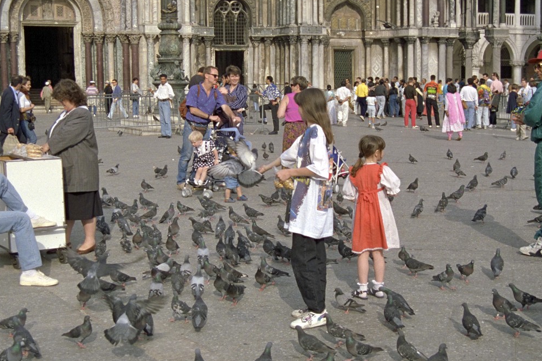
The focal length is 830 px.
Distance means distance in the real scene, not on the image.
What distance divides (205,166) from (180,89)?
8.26 metres

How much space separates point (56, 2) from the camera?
28726 millimetres

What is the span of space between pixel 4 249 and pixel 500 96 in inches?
799

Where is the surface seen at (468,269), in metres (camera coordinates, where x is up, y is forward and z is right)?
(-0.74, 7.07, 1.66)

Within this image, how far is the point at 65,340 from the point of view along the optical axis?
223 inches

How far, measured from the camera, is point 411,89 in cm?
2399

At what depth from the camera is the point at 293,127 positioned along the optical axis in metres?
10.0

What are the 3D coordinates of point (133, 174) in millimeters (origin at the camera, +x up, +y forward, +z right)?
(93, 13404, -2221)

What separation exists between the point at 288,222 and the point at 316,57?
26672mm

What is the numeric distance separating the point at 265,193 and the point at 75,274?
478cm

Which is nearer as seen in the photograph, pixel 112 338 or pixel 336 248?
pixel 112 338

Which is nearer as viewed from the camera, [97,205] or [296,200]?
[296,200]

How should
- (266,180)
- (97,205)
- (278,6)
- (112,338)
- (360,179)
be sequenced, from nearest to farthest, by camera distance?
(112,338)
(360,179)
(97,205)
(266,180)
(278,6)

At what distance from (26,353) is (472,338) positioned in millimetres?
2951

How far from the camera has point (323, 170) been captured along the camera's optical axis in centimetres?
567

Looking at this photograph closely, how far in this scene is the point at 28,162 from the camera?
24.3ft

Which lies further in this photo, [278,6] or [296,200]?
[278,6]

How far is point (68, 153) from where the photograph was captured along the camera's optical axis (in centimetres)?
767

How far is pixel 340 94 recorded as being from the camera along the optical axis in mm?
24053

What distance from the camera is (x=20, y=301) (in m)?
6.53

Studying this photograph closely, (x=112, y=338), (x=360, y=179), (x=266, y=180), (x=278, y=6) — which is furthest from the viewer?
(x=278, y=6)

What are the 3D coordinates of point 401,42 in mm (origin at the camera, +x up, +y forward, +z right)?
(5600, 33782, 5284)

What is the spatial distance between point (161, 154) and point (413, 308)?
1026cm
